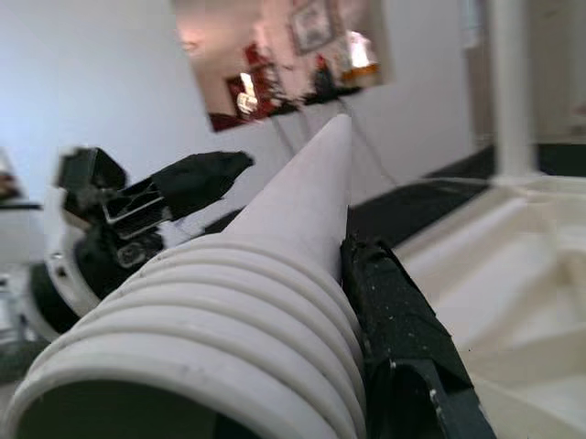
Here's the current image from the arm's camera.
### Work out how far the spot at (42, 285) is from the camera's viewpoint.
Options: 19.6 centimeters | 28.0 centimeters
19.6 centimeters

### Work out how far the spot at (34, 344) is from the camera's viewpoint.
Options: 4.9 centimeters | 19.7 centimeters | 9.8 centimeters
19.7 centimeters

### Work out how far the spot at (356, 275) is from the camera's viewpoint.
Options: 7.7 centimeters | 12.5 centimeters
7.7 centimeters

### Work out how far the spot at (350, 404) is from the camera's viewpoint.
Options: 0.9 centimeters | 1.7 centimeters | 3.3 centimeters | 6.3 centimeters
6.3 centimeters

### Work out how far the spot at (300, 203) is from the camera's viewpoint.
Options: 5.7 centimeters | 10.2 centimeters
10.2 centimeters

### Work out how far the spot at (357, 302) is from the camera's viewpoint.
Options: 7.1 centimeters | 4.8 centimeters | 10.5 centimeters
7.1 centimeters

